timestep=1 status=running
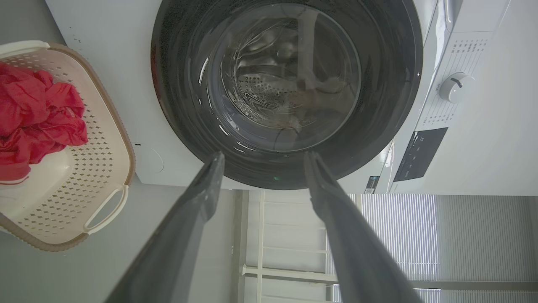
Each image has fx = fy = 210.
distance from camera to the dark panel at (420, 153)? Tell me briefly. Approximately 19.5 inches.
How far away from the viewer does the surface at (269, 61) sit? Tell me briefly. 17.4 inches.
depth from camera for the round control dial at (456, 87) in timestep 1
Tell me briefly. It's 15.0 inches away.
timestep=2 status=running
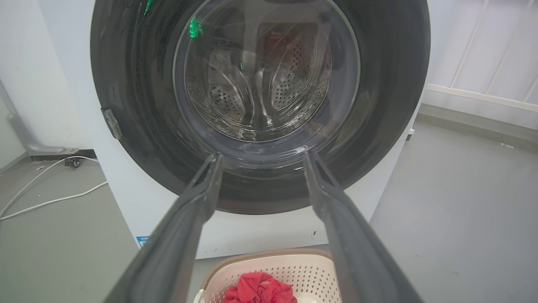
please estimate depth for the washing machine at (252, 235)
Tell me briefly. Looks like 20.7 inches.
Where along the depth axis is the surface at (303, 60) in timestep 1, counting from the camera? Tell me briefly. Its depth is about 16.7 inches.
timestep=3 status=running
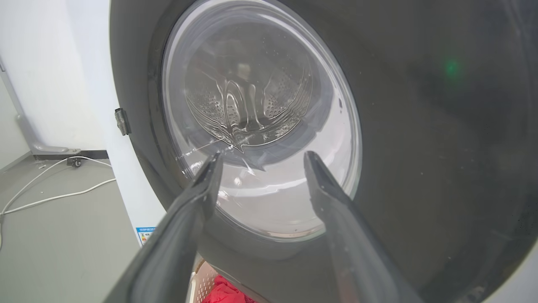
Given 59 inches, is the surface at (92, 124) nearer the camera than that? Yes
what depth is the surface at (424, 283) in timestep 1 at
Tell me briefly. The surface at (424, 283) in timestep 1 sits about 60.0 inches away.
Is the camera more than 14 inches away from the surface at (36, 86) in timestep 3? Yes
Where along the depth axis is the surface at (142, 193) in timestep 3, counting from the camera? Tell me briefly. 18.8 inches or so.
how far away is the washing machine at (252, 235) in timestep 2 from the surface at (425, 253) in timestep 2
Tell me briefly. roughly 21.4 inches
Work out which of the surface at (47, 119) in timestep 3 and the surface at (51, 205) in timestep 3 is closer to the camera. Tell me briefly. The closer one is the surface at (51, 205) in timestep 3.
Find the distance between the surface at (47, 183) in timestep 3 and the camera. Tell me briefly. Roughly 34.0 inches from the viewpoint.
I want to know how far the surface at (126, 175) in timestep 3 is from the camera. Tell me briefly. Approximately 17.6 inches.
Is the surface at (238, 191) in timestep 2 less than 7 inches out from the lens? No
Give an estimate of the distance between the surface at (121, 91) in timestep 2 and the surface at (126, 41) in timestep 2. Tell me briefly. ~2.6 inches
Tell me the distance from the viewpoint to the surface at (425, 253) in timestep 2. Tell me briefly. Estimated at 24.2 inches.
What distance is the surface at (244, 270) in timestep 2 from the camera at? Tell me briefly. Roughly 17.7 inches.
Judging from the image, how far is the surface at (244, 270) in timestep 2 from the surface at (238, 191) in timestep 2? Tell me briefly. 7.4 inches
